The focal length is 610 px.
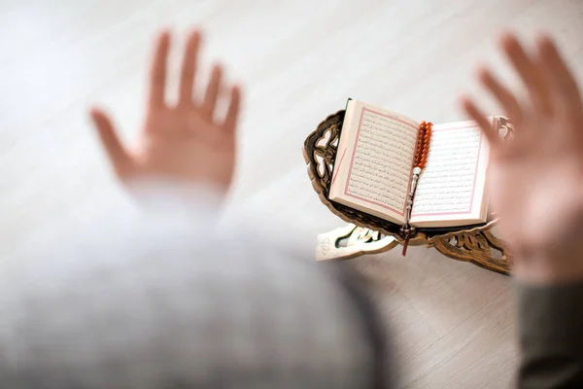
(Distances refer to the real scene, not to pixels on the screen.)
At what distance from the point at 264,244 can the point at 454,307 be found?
130 centimetres

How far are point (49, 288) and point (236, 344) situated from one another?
0.34 ft

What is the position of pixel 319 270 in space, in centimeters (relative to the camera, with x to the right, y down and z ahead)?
(2, 4, 34)

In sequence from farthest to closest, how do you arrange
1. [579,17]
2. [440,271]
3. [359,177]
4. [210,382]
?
[579,17] > [440,271] > [359,177] > [210,382]

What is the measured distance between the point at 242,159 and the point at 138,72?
1.64 ft

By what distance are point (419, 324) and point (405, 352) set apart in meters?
0.09

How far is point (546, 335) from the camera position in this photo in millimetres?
516

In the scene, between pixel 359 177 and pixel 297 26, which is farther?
pixel 297 26

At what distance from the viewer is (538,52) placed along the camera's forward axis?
0.71 m

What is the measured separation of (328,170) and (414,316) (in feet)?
1.54

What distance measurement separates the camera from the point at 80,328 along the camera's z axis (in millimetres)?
308

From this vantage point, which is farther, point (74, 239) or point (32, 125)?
point (32, 125)

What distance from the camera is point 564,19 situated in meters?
1.88

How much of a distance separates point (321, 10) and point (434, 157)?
2.93ft

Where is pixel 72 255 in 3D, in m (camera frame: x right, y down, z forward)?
(-0.12, 0.03, 0.33)

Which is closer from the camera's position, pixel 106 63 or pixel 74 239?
pixel 74 239

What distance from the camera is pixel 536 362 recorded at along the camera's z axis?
519mm

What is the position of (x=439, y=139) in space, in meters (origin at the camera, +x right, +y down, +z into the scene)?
(0.34, -0.12, 1.38)

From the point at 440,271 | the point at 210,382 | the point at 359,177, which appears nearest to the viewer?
the point at 210,382

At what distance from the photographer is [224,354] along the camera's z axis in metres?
0.30

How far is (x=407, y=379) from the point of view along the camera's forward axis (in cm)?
147

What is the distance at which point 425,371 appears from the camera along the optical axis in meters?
1.49

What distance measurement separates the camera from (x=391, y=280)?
159 cm
